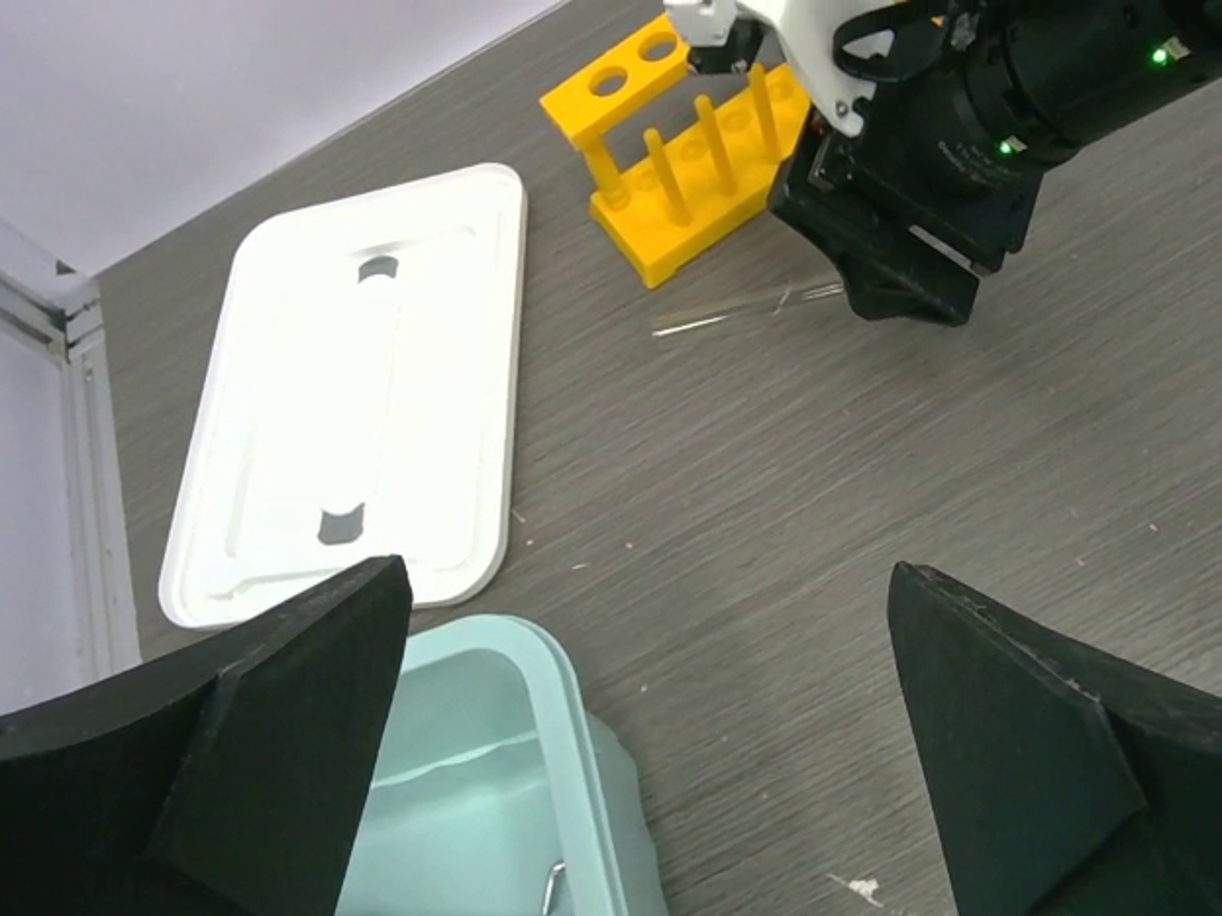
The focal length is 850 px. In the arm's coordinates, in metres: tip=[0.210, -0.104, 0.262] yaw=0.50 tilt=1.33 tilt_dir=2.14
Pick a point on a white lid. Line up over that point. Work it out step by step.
White lid: at (352, 430)
Where the gripper would land: (813, 759)
Gap right in the picture ≈ -0.259 m
Gap up in the picture ≈ 0.196 m
Picture right, in the arm's axes = (cos(yaw), sin(yaw)) = (cos(0.50), sin(0.50)) = (0.878, 0.479)
Picture up, in the arm's axes = (-sin(yaw), cos(yaw)) = (-0.479, 0.878)
Move = gap right × picture right + gap up × picture up = -0.259 × (0.878, 0.479) + 0.196 × (-0.479, 0.878) = (-0.321, 0.048) m
Goal = tip + move = (0.210, -0.104) + (-0.321, 0.048) = (-0.111, -0.056) m
Distance to move = √((-0.321)² + 0.048²) = 0.325 m
Lined up already (within 0.02 m)? 0.325 ≥ 0.02, so no
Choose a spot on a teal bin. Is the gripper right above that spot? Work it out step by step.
Teal bin: at (503, 799)
Where the gripper would land: (813, 759)
Gap right in the picture ≈ -0.145 m
Gap up in the picture ≈ -0.014 m
Picture right, in the arm's axes = (cos(yaw), sin(yaw)) = (cos(0.50), sin(0.50)) = (0.878, 0.479)
Picture up, in the arm's axes = (-sin(yaw), cos(yaw)) = (-0.479, 0.878)
Move = gap right × picture right + gap up × picture up = -0.145 × (0.878, 0.479) + (-0.014) × (-0.479, 0.878) = (-0.121, -0.082) m
Goal = tip + move = (0.210, -0.104) + (-0.121, -0.082) = (0.089, -0.186) m
Distance to move = √((-0.121)² + (-0.082)²) = 0.146 m
Lined up (within 0.02 m)? 0.146 ≥ 0.02, so no
